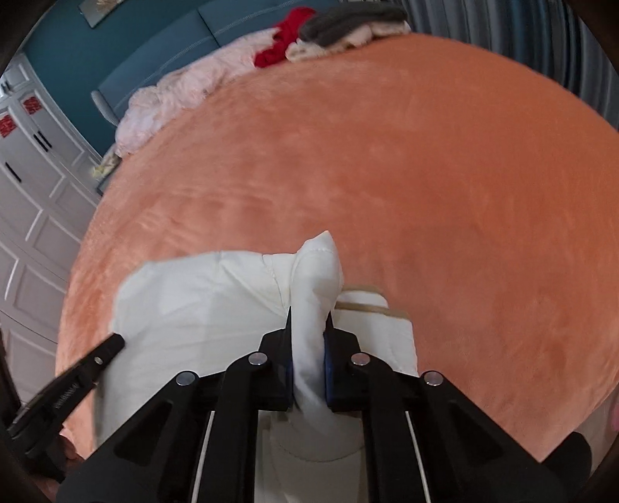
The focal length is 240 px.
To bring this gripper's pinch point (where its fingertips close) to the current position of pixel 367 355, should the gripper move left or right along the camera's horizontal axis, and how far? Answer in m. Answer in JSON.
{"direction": "right", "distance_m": 0.020}

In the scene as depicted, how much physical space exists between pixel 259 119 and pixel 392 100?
29.4 cm

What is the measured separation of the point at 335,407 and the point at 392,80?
56.4cm

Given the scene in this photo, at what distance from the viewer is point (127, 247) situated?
0.41 meters

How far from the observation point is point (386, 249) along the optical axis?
208 millimetres

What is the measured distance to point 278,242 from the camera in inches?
10.17

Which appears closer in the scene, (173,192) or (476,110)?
(476,110)

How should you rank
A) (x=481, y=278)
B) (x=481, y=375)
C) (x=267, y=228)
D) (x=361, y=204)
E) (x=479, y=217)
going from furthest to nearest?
(x=267, y=228) > (x=361, y=204) > (x=479, y=217) > (x=481, y=278) > (x=481, y=375)

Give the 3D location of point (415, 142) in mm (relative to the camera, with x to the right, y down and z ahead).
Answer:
(139, -143, 269)

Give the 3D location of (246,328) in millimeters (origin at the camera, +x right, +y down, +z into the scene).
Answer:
(-40, 49, 140)

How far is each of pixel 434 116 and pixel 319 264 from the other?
330mm

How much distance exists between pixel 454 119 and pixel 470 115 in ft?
0.12

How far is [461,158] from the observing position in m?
0.23

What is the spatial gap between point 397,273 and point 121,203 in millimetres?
843

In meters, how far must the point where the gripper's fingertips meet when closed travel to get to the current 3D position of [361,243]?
0.11

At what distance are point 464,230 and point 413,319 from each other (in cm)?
9.9

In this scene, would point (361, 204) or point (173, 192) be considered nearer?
point (361, 204)

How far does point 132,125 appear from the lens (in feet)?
3.17

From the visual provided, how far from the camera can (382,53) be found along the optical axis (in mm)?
543

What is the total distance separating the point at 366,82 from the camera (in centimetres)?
42.5

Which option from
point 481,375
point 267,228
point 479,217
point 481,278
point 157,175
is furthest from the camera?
point 157,175

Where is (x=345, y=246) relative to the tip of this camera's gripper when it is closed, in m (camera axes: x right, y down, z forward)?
(0.033, -0.041, 0.096)

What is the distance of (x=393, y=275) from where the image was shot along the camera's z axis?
19.3 centimetres

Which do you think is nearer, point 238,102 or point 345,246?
point 345,246

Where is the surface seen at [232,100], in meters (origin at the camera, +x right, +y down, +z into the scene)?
(-0.271, -0.527, 0.685)

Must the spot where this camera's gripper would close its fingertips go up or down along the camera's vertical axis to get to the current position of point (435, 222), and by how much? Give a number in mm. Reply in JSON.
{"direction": "up", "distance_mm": 63}

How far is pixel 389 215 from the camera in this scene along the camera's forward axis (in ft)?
0.74
